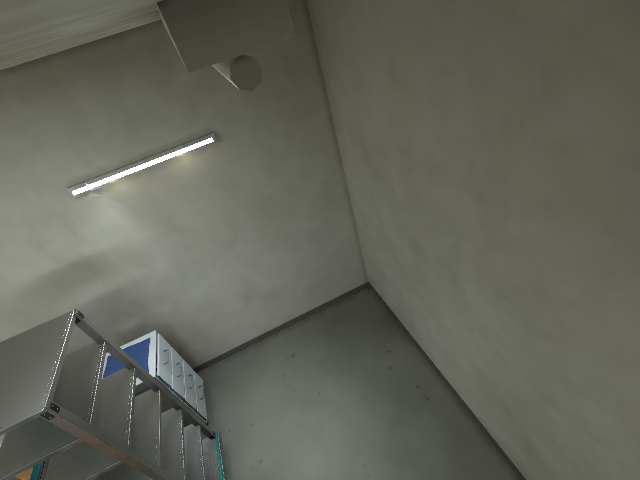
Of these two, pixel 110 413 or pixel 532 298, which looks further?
pixel 110 413

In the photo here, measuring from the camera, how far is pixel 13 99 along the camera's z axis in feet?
5.419

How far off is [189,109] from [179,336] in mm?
1879

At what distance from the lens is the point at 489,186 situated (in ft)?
3.832

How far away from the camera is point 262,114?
2.139m

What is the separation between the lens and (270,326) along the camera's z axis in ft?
10.461

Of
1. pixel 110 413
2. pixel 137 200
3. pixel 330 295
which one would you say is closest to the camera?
pixel 110 413

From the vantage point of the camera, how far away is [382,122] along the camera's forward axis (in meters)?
1.688

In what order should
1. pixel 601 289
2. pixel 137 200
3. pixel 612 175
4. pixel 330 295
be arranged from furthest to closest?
pixel 330 295 → pixel 137 200 → pixel 601 289 → pixel 612 175

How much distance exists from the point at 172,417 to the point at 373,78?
233.6 centimetres

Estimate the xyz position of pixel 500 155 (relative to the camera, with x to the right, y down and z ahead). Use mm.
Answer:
(583, -273, 1061)

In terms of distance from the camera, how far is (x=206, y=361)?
3109 millimetres

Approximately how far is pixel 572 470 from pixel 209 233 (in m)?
2.414

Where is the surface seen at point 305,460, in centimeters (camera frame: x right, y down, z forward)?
(-10.3, 156.8, 233.7)

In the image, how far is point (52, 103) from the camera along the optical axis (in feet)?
5.631

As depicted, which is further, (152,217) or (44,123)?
(152,217)

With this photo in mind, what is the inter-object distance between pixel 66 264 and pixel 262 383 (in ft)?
5.741

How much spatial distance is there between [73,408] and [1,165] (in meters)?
1.351

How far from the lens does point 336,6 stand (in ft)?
5.307

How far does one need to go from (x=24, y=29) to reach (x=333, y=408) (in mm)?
2825

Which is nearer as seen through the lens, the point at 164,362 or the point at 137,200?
the point at 137,200

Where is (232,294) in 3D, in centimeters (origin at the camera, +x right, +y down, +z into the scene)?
(-74.8, 46.6, 281.1)

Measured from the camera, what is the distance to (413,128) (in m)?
1.452
